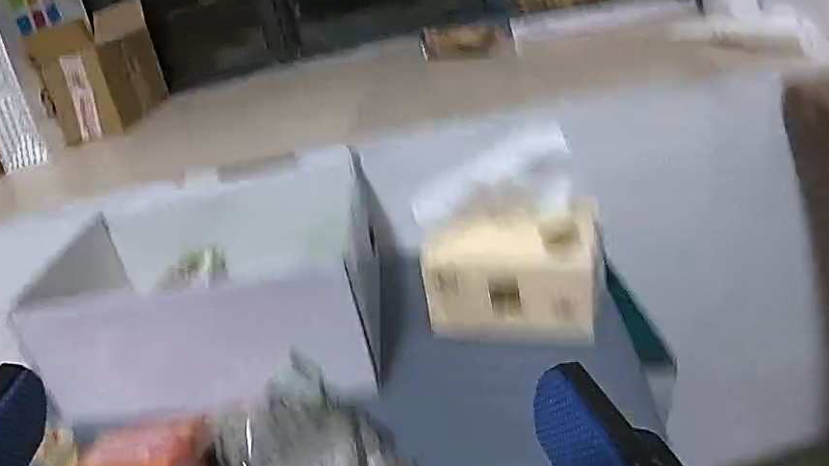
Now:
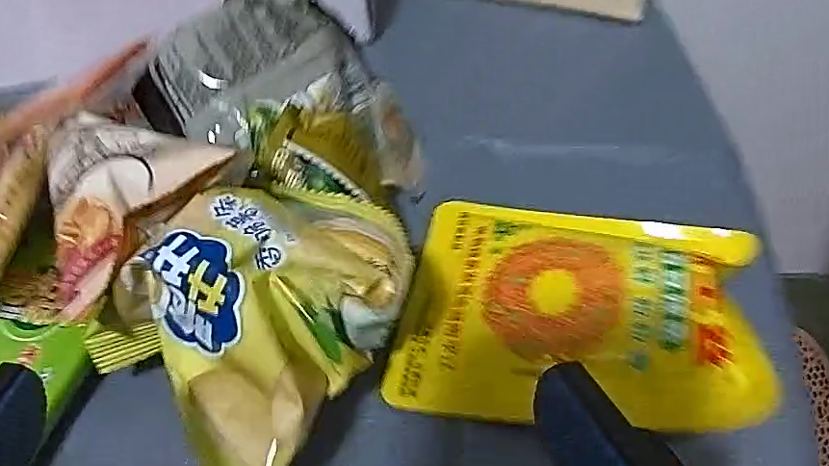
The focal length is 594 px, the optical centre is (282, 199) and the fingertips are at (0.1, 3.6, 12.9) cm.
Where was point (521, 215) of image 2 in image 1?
out of view
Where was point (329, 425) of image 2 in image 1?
out of view
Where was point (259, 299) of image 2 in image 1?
out of view
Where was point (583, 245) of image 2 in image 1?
out of view
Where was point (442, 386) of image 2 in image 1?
out of view
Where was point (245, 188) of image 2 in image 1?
out of view
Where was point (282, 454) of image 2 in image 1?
out of view
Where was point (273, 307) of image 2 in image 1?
out of view
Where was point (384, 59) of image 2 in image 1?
[389, 410]
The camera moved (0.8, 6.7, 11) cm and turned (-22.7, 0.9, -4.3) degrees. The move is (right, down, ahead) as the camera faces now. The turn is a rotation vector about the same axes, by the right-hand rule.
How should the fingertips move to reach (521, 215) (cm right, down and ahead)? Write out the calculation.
Same point in image 1: out of view, so can't triangulate
Estimated depth ≈ 21.3 cm
Right of the camera ≈ 9.1 cm
Down from the camera ≈ 0.6 cm
From the fingertips = (right, down, depth) − fingertips = (9.1, 0.6, 21.3) − (0.1, 3.6, 12.9) = (9.0, -3.0, 8.4) cm
Between the fingers? no
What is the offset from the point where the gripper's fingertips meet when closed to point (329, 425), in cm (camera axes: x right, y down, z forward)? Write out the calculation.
Same point in image 1: out of view, so can't triangulate
Estimated depth ≈ 18.1 cm
Right of the camera ≈ 1.5 cm
Down from the camera ≈ 7.3 cm
From the fingertips = (right, down, depth) − fingertips = (1.5, 7.3, 18.1) − (0.1, 3.6, 12.9) = (1.4, 3.7, 5.2) cm
Between the fingers? no
